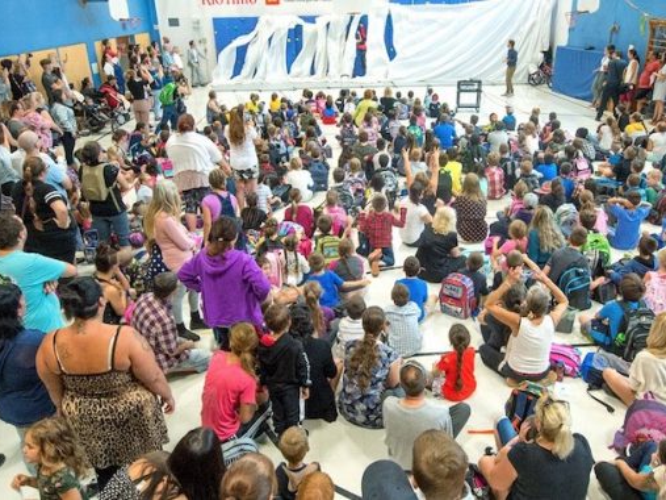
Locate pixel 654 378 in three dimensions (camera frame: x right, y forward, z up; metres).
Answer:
(2.04, 3.34, -0.81)

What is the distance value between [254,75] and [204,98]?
252 centimetres

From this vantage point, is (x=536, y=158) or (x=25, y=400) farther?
(x=536, y=158)

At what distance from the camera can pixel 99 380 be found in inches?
102

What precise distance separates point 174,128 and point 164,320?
31.8 feet

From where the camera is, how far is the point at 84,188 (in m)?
5.03

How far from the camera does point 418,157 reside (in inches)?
296

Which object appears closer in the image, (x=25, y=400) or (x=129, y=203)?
(x=25, y=400)

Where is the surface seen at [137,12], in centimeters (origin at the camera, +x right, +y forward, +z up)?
(-662, 1912, 806)

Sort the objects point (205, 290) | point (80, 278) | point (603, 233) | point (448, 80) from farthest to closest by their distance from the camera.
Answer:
point (448, 80)
point (603, 233)
point (205, 290)
point (80, 278)

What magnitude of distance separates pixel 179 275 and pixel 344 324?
118 cm

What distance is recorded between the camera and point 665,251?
4272 mm

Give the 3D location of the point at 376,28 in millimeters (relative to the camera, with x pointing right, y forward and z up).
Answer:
(1434, 17928, 7261)

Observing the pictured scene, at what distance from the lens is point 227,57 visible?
1884 centimetres

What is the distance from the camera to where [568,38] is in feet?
53.8

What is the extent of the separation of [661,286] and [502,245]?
153 centimetres

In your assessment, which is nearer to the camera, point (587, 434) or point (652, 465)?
point (652, 465)

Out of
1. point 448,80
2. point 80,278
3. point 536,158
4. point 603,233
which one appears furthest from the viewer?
point 448,80

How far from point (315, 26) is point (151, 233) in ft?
51.4

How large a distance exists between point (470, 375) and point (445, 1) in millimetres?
18129

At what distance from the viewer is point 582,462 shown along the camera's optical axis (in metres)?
2.42

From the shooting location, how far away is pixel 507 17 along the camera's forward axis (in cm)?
1691

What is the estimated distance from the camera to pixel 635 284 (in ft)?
12.8
